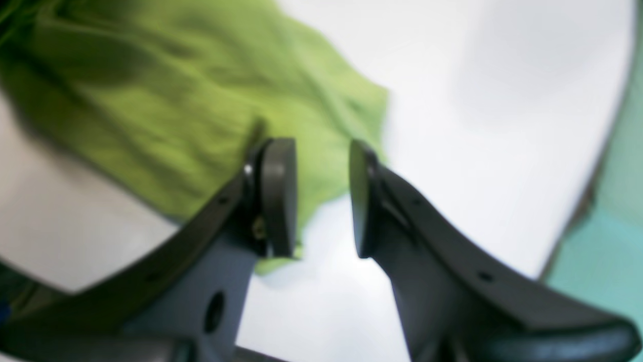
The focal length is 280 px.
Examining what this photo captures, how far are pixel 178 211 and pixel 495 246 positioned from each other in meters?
0.251

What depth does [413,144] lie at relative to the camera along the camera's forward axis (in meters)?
0.220

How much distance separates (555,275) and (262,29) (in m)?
0.311

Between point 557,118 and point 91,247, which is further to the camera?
point 557,118

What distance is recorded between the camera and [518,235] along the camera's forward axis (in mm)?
243

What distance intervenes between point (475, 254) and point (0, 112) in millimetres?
254

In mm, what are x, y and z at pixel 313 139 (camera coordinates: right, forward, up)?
(-5, 193, 29)

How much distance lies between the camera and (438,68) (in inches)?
8.67

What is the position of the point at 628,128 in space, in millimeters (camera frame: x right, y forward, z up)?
(285, 256, 49)

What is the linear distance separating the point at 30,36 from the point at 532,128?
363mm

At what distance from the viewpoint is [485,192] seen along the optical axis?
0.770ft

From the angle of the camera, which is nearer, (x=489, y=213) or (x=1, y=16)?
(x=1, y=16)

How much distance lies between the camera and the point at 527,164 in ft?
0.792

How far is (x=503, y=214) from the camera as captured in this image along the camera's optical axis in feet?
0.785

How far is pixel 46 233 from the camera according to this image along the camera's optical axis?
0.172 metres

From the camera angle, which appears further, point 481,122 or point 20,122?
point 481,122

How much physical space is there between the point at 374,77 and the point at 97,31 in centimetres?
18.0

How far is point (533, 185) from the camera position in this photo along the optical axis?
244mm

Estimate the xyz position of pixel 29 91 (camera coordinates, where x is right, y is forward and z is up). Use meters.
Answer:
(-0.173, 0.164, 0.053)

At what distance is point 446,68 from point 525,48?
0.255ft

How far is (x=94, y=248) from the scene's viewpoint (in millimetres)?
177
